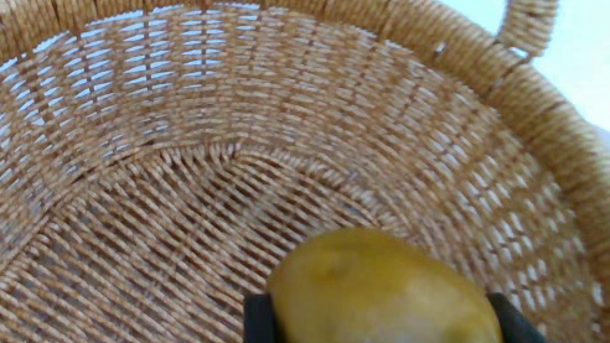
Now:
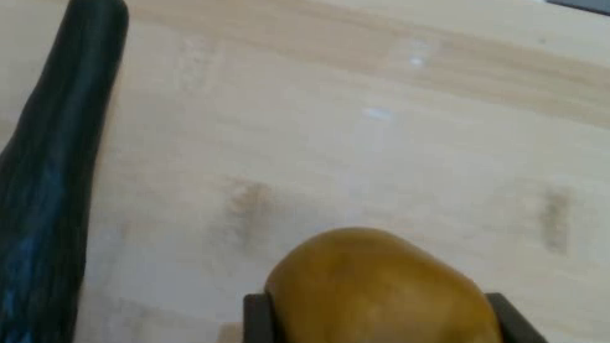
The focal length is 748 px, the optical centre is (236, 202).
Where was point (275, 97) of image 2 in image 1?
out of view
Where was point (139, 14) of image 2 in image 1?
out of view
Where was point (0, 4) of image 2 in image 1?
out of view
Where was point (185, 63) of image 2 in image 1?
out of view
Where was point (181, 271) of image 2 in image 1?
out of view
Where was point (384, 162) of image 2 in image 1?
out of view
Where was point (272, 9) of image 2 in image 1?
out of view
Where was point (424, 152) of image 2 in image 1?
out of view
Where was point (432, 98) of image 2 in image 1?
out of view
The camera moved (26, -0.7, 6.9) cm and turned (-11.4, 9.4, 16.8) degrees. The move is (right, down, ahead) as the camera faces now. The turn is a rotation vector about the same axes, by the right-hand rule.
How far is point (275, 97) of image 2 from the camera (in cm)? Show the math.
Match in image 1: out of view, so can't triangulate
Depth ~ 25.1 cm
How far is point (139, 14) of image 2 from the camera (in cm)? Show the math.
Match in image 1: out of view, so can't triangulate
Depth ~ 26.1 cm
